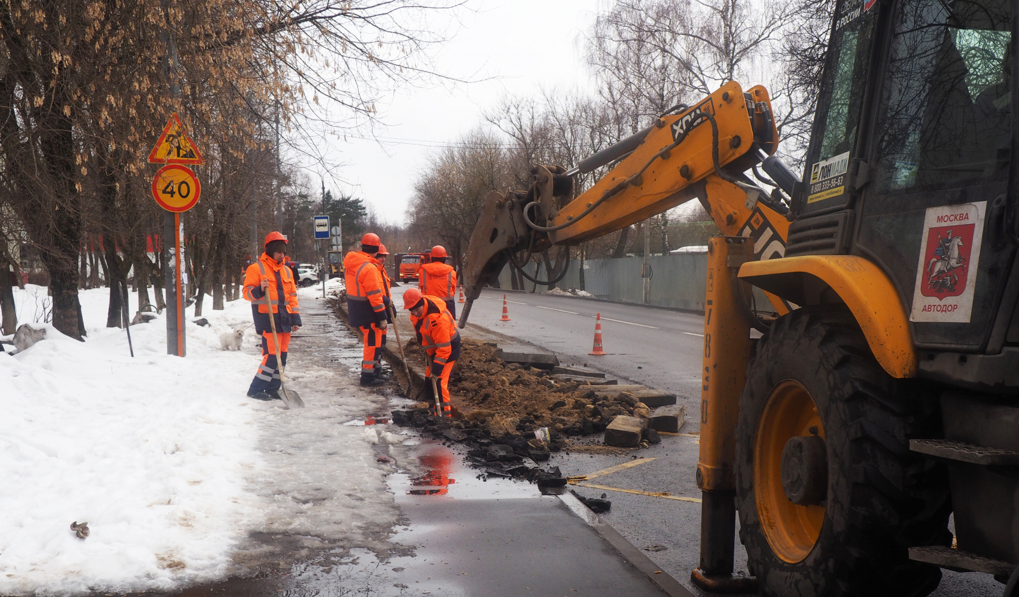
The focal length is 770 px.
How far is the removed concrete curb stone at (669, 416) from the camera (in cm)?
780.1
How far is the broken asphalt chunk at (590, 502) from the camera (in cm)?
536.7
